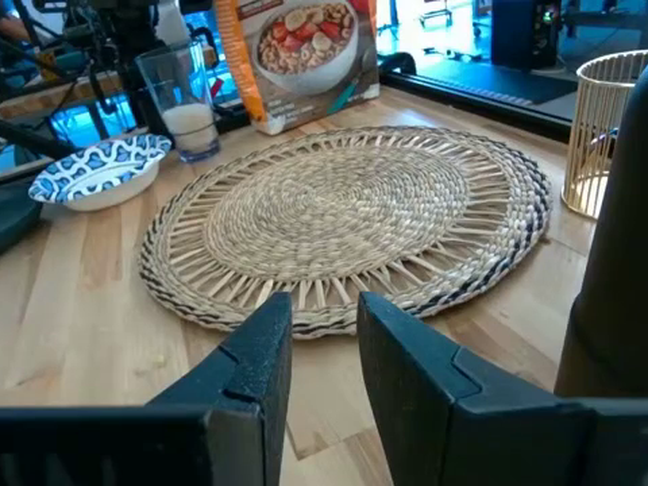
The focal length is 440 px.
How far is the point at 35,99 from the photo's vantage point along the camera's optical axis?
128.1 cm

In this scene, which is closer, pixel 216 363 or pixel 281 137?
pixel 216 363

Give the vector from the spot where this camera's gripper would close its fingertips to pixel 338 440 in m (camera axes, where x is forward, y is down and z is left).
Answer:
(0.111, 0.082, -0.006)

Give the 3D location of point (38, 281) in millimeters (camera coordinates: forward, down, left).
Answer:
(400, 38, 278)

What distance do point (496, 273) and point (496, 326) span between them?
0.141ft

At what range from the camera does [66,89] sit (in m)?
1.297

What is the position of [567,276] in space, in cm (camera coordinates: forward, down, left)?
(29.4, 2.2, -15.7)

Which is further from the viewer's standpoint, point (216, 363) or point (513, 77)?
point (513, 77)

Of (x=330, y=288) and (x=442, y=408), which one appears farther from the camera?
(x=330, y=288)

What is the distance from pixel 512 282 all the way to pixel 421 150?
0.768 ft

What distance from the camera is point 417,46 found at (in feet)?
11.709

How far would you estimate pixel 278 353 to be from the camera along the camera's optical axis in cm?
7.4

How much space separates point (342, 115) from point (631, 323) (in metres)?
0.549

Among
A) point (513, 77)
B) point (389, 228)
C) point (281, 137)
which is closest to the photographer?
point (389, 228)

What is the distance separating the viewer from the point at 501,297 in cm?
28.6

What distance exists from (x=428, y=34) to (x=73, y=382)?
3.932 metres

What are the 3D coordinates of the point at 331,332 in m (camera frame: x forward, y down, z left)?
(0.275, 0.056, -0.004)

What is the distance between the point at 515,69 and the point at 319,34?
266.5cm

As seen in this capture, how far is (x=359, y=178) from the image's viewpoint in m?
0.458

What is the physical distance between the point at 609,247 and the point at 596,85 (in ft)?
0.712

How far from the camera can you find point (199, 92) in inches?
22.55

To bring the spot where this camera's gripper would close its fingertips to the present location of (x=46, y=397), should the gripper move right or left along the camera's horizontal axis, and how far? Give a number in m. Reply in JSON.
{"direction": "left", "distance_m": 0.183}

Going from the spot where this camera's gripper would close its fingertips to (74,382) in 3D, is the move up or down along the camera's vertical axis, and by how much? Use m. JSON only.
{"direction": "down", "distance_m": 0.075}

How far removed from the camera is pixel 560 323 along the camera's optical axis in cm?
26.2

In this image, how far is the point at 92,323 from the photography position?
1.079ft

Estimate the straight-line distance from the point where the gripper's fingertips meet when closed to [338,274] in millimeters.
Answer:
216

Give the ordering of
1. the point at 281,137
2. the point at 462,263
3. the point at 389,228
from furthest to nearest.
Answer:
the point at 281,137 > the point at 389,228 > the point at 462,263
